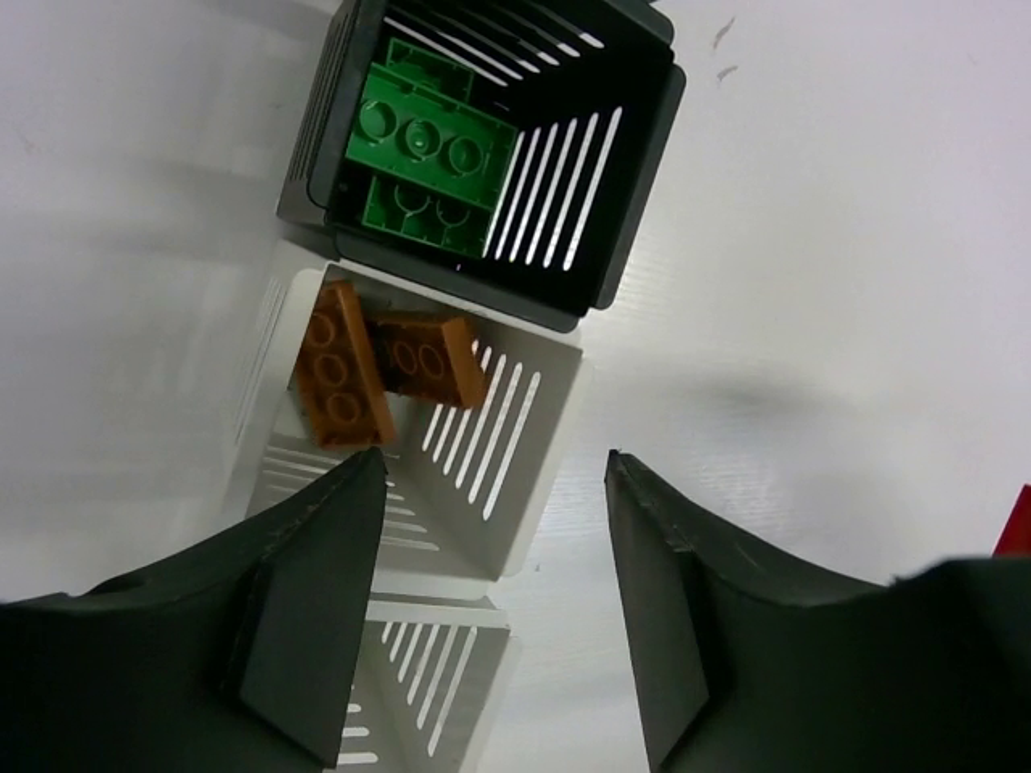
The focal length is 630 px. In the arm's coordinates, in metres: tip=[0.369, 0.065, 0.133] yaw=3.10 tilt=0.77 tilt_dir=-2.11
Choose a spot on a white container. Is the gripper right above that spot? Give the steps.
White container: pixel (471, 471)
Going straight down, the gripper lands at: (401, 393)
Gap right in the picture ≈ 0.017 m
Gap up in the picture ≈ -0.024 m
Picture right, in the arm's axes = (cos(yaw), sin(yaw)) = (cos(3.10), sin(3.10)) = (-0.999, 0.042)
Picture up, in the arm's axes = (-sin(yaw), cos(yaw)) = (-0.042, -0.999)
Move = gap right * picture right + gap up * picture up = 0.017 * (-0.999, 0.042) + (-0.024) * (-0.042, -0.999) = (-0.016, 0.025) m
New position = tip + move = (0.369, 0.065) + (-0.016, 0.025) = (0.353, 0.090) m
Length of the move = sqrt((-0.016)^2 + 0.025^2) = 0.030 m
Lined up (within 0.02 m)? 0.030 >= 0.02, so no
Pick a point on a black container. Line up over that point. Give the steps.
Black container: pixel (582, 73)
Going straight down, the gripper lands at: (401, 393)
Gap right in the picture ≈ 0.052 m
Gap up in the picture ≈ 0.103 m
Picture right, in the arm's axes = (cos(yaw), sin(yaw)) = (cos(3.10), sin(3.10)) = (-0.999, 0.042)
Picture up, in the arm's axes = (-sin(yaw), cos(yaw)) = (-0.042, -0.999)
Move = gap right * picture right + gap up * picture up = 0.052 * (-0.999, 0.042) + 0.103 * (-0.042, -0.999) = (-0.056, -0.101) m
New position = tip + move = (0.369, 0.065) + (-0.056, -0.101) = (0.313, -0.036) m
Length of the move = sqrt((-0.056)^2 + (-0.101)^2) = 0.115 m
Lined up already (within 0.02 m)? 0.115 >= 0.02, so no
